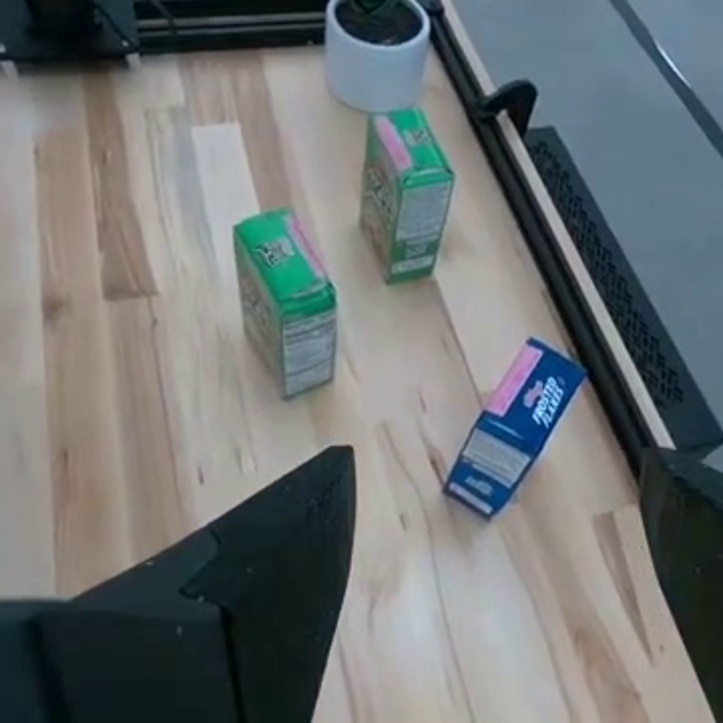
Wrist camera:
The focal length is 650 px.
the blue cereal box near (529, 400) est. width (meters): 0.04
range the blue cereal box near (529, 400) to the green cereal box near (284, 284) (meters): 0.16
